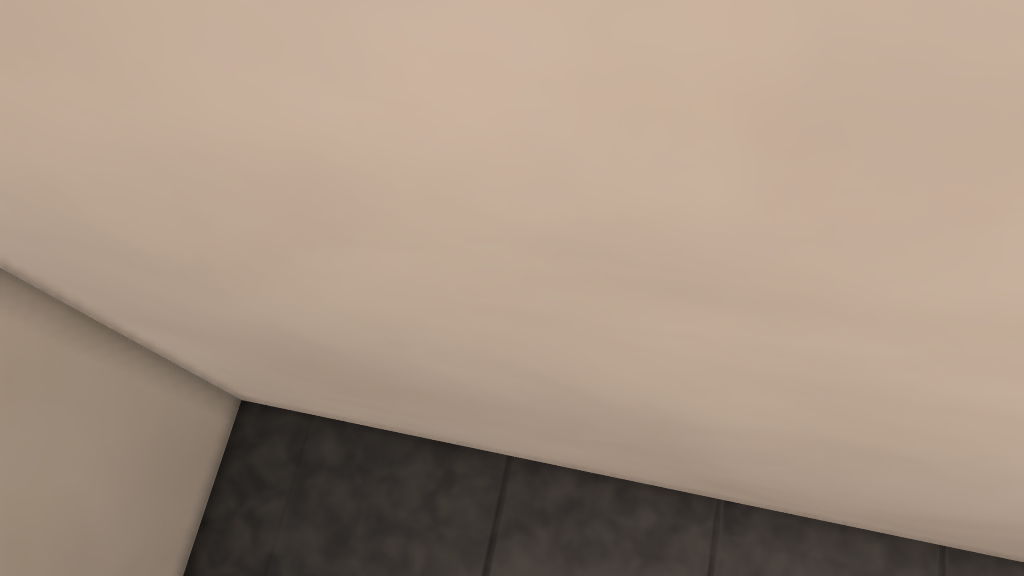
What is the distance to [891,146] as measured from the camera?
0.820 ft

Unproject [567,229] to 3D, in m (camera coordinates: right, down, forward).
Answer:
(0.026, -0.028, 0.363)

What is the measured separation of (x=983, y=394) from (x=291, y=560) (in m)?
0.981

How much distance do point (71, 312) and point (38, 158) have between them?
44.2 centimetres

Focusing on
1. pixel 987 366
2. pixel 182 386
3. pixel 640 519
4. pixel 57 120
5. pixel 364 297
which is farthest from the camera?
pixel 640 519

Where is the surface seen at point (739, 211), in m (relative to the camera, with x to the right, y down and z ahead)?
(0.092, -0.031, 0.312)

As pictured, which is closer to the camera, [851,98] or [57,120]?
[851,98]

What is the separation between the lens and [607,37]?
9.02 inches

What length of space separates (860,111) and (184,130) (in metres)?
0.280

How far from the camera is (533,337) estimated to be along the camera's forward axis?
54.6 centimetres

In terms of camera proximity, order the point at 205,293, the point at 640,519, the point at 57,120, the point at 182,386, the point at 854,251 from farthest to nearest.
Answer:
the point at 640,519
the point at 182,386
the point at 205,293
the point at 57,120
the point at 854,251

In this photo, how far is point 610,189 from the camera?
317 mm

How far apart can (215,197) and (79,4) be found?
0.515 feet

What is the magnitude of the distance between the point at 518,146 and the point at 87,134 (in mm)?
225

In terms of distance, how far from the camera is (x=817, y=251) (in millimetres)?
330

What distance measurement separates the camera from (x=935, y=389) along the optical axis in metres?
0.468

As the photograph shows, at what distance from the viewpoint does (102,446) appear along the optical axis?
0.896 metres

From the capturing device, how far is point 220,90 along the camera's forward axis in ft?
1.010

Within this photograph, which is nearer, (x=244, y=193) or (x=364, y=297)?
(x=244, y=193)

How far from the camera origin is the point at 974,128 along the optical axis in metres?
0.233

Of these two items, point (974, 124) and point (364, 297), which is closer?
point (974, 124)

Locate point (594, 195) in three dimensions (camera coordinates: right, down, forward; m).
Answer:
(0.035, -0.039, 0.325)

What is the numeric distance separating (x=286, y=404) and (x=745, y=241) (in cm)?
96.8
